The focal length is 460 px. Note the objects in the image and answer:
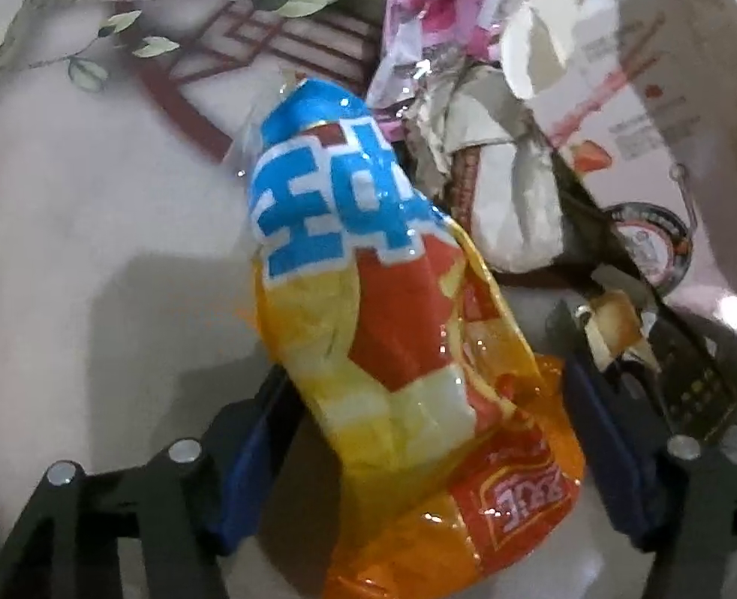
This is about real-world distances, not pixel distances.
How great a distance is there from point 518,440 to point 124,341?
0.111 meters

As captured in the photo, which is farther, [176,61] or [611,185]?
[176,61]

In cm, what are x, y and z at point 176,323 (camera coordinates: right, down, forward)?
(-5.8, 0.8, 13.1)

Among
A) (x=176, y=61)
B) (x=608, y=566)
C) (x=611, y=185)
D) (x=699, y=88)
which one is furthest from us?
(x=176, y=61)

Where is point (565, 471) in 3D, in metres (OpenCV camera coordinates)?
(0.048, 0.045, 0.105)

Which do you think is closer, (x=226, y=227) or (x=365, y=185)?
(x=365, y=185)

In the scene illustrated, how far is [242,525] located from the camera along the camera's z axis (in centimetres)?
7.6

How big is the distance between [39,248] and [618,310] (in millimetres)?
191

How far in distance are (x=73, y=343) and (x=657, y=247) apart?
0.179 metres

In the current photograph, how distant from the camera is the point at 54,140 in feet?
0.450

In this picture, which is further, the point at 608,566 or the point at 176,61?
the point at 176,61

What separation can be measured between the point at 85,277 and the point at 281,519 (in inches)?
3.64

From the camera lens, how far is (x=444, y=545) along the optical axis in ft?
0.303

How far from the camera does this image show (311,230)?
0.273 feet

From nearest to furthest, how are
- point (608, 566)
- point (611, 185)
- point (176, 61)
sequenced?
point (611, 185), point (608, 566), point (176, 61)

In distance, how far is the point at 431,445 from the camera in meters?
0.085

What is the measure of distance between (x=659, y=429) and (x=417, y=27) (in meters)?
0.152

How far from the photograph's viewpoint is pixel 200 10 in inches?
6.82

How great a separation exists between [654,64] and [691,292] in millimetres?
79

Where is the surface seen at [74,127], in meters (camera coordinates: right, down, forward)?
(-0.115, -0.059, 0.141)

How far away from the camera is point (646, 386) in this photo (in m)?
0.123

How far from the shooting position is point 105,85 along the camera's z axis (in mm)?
150

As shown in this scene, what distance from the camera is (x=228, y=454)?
83 mm
